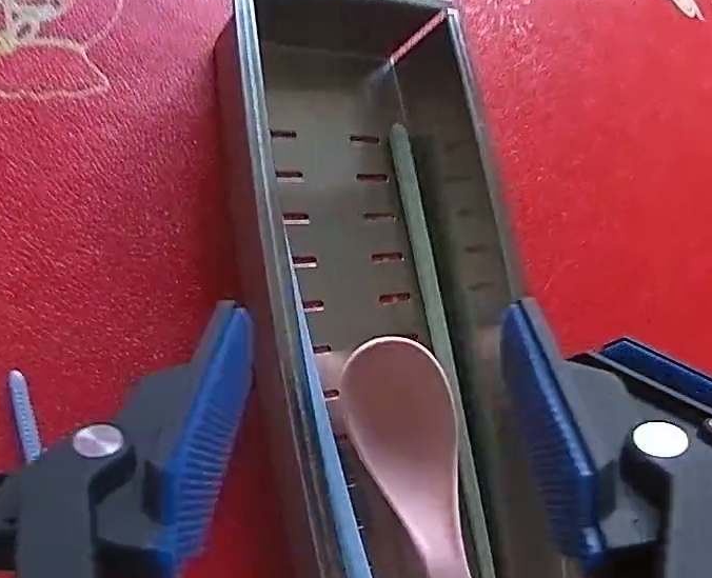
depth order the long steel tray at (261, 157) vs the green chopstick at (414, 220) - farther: green chopstick
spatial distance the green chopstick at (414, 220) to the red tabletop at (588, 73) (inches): 7
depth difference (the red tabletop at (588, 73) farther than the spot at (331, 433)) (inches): 5
